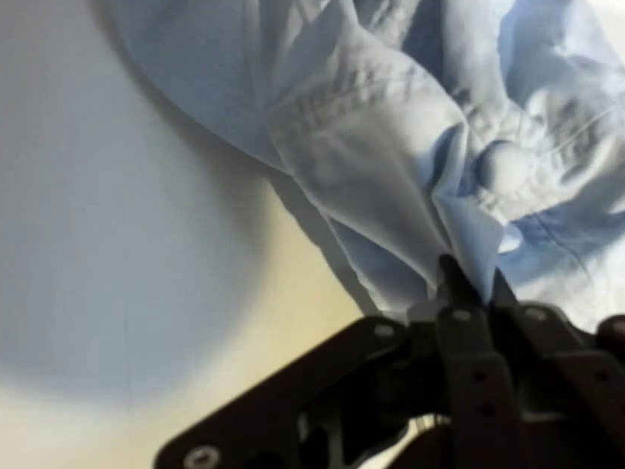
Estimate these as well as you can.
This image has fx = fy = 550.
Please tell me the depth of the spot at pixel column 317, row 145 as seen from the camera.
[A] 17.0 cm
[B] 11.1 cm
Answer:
A
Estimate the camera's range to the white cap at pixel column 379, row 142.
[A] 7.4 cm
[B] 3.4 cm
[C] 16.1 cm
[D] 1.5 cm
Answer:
C
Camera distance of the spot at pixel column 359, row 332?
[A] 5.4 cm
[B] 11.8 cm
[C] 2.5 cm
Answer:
B
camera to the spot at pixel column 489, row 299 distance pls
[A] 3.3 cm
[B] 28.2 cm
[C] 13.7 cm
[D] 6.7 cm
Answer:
C
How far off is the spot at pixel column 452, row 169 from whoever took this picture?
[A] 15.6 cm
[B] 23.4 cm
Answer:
A
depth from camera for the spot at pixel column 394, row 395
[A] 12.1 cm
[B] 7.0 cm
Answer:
A
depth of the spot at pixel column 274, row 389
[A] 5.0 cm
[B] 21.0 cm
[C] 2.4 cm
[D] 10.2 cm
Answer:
D
